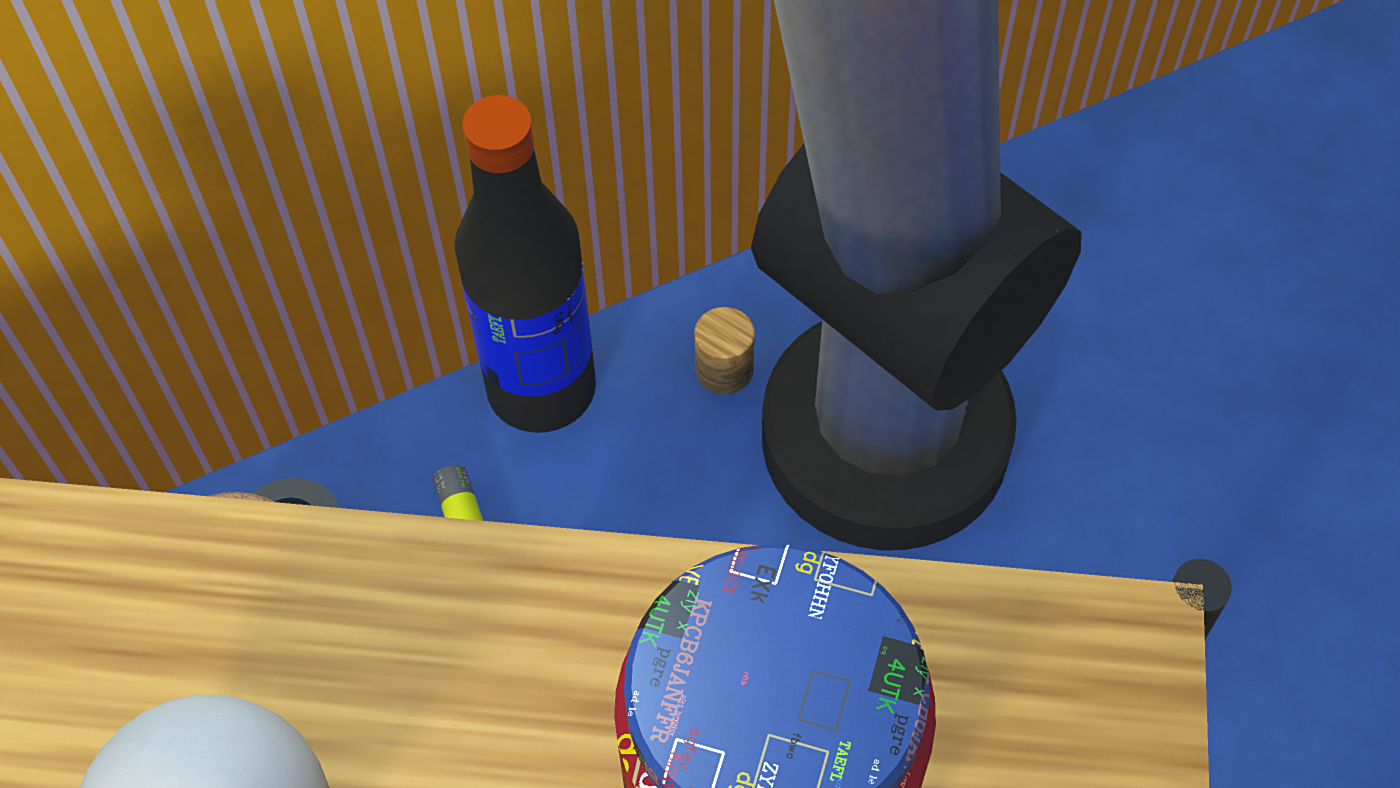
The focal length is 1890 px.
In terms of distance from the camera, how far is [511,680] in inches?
23.88

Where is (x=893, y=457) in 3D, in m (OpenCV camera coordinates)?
(0.097, 0.032, 0.942)

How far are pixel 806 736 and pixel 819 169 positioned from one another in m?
0.313

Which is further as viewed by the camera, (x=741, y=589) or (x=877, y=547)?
(x=877, y=547)

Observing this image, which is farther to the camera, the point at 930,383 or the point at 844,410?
the point at 844,410

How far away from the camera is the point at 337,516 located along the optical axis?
636 millimetres

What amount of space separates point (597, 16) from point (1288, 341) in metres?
0.600

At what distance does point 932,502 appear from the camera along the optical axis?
3.118 ft

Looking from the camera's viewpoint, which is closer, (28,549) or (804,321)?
(28,549)

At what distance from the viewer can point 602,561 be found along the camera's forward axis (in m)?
0.627

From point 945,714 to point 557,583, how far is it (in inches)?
5.25

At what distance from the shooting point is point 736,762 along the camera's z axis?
470 millimetres

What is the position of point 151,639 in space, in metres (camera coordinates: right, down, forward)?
(-0.179, 0.080, 0.615)

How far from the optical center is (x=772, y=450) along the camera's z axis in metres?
0.969

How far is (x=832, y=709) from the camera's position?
1.562ft

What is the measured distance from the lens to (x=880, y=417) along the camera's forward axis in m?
0.907

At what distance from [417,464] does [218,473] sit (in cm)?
10.6

